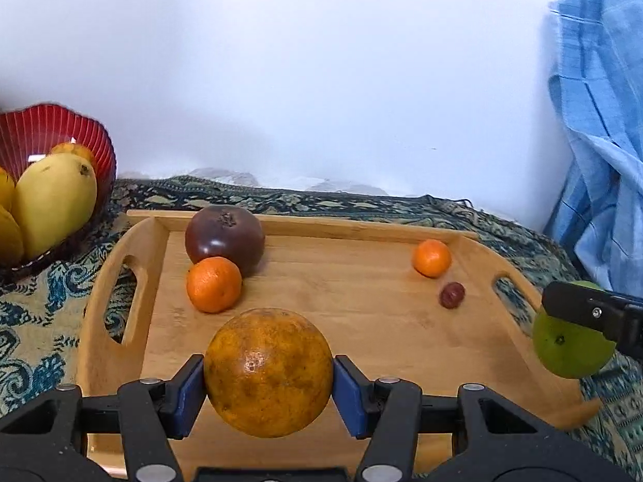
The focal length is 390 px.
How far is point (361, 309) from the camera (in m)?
0.303
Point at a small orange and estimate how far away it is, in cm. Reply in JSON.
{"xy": [214, 281], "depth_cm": 26.0}
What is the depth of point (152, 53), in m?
0.449
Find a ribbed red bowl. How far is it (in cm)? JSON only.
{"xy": [7, 138], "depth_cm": 35.4}
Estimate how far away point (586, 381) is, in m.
0.261
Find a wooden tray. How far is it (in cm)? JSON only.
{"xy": [343, 273], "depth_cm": 33.8}
